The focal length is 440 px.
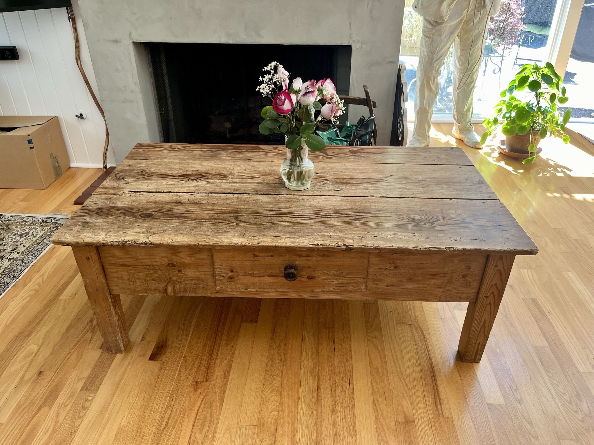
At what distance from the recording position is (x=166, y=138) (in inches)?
121

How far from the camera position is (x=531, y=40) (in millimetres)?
3650

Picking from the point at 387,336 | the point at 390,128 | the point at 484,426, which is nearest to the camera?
the point at 484,426

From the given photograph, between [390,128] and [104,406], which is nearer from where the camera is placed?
[104,406]

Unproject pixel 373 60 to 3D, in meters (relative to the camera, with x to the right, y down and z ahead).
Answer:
(0.44, -0.94, 2.54)

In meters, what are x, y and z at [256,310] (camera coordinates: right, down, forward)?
(-0.17, 0.36, 1.79)

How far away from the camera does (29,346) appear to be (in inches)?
63.2

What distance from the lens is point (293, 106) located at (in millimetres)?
1396

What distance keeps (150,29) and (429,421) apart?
95.4 inches

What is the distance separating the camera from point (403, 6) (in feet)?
7.87

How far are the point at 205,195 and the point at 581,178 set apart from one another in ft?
8.60

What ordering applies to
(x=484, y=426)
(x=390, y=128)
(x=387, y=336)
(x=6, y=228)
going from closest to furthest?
(x=484, y=426), (x=387, y=336), (x=6, y=228), (x=390, y=128)

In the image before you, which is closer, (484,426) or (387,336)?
(484,426)

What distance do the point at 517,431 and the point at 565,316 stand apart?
658 millimetres

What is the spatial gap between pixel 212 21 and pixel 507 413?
235 cm

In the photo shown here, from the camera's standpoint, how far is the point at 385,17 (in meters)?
2.42

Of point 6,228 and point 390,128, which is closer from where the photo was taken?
point 6,228

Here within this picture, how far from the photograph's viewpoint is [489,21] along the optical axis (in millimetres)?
3084

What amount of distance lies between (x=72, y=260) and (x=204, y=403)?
111 centimetres

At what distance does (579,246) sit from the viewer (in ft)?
7.25

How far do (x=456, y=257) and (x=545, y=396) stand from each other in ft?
1.89

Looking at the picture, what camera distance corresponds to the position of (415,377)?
1.49 metres

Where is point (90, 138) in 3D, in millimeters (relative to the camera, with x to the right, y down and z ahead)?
(-1398, -570, 2982)
